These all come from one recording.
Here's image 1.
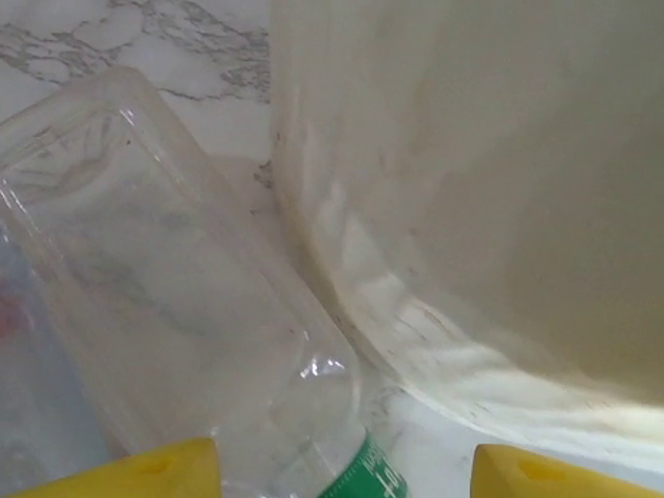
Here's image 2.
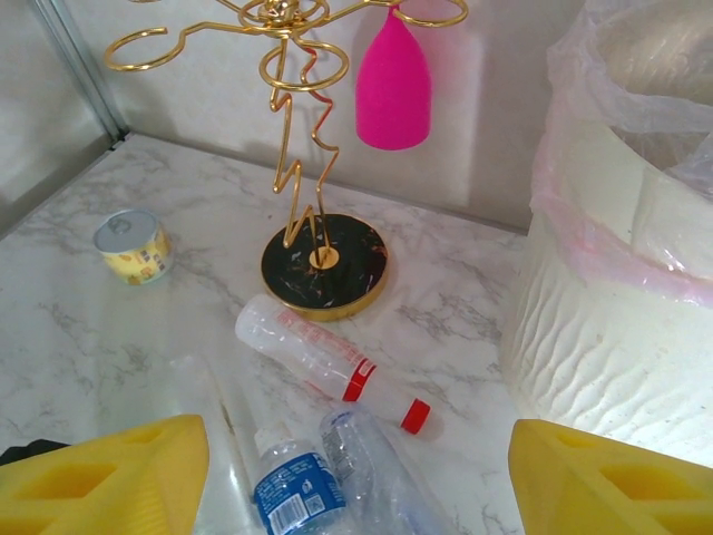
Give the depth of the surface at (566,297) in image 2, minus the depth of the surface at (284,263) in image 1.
7.9 cm
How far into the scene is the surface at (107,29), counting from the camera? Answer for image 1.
21.1 cm
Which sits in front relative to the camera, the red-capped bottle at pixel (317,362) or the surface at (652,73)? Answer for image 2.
The surface at (652,73)
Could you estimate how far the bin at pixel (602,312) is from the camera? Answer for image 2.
24.7 cm
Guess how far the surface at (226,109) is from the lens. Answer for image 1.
20.9 cm
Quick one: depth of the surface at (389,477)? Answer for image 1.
14.5 cm
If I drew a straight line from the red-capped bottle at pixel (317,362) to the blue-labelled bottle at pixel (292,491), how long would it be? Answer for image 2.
11.4 cm
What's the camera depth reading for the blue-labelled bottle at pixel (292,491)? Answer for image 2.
32.7 cm
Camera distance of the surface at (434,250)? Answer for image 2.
55.5 cm
